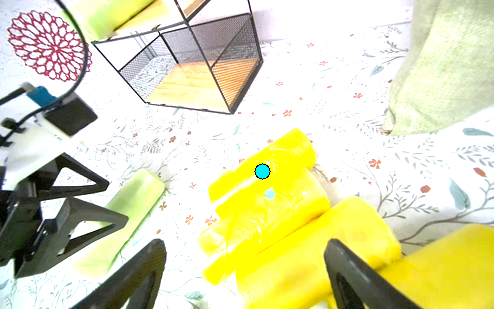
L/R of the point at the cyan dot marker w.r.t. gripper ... right
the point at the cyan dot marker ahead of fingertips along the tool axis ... 109 millimeters
